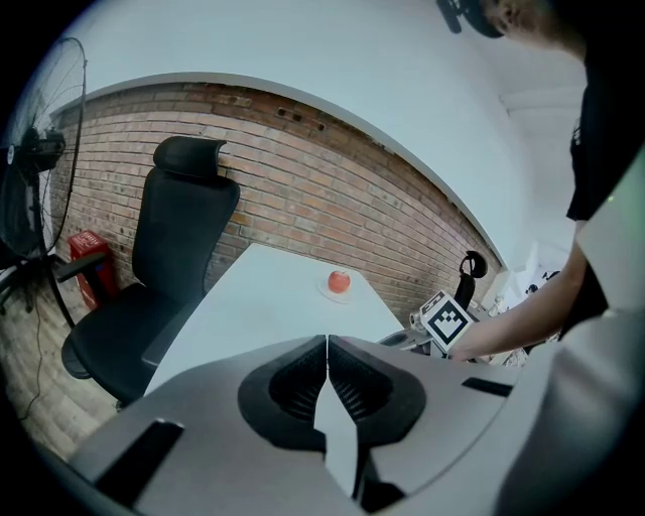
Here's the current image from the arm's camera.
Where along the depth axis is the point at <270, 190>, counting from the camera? 65.3cm
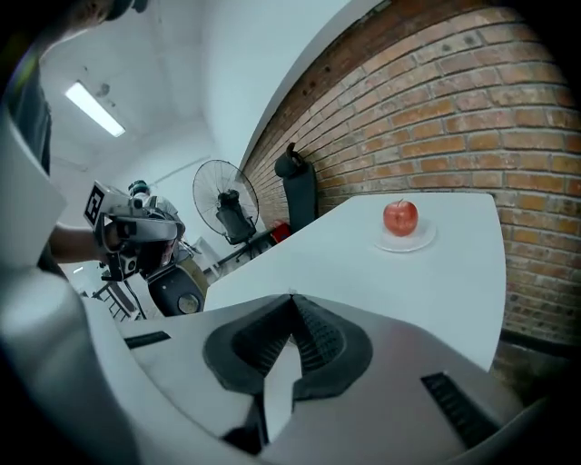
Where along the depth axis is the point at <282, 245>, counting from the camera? 52.9cm
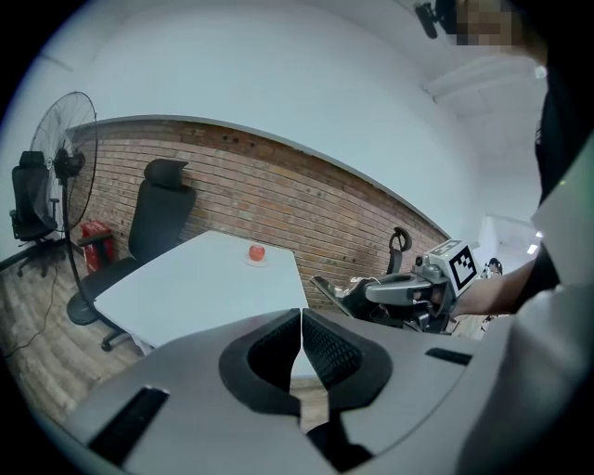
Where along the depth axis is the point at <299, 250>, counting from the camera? 106.3cm
